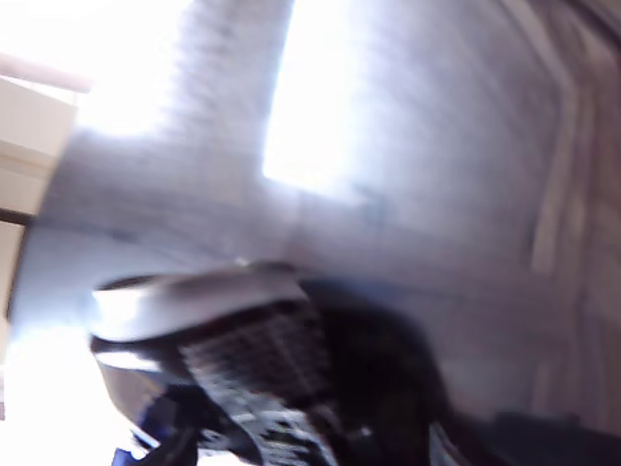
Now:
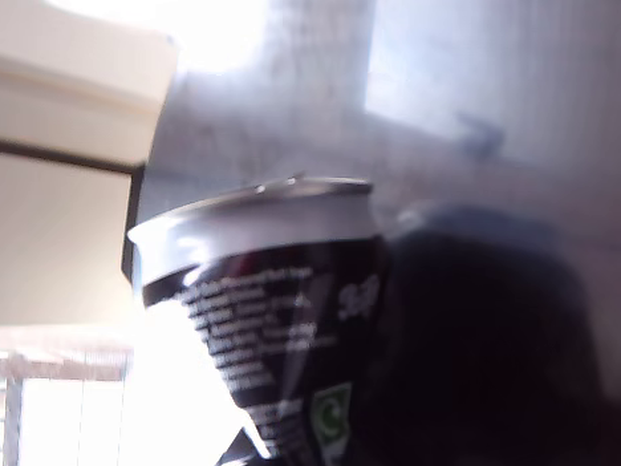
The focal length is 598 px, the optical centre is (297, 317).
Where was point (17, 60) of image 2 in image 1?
out of view
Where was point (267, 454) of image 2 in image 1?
moved
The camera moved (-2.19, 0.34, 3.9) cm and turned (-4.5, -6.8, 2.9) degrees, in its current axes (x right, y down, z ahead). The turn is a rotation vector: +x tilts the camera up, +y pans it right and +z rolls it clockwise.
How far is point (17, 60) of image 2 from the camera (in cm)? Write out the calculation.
Match in image 1: out of view, so can't triangulate
Estimated depth ≈ 35.2 cm
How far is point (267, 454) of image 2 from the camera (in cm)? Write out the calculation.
Match in image 1: it moved, so can't triangulate
Estimated depth ≈ 10.4 cm
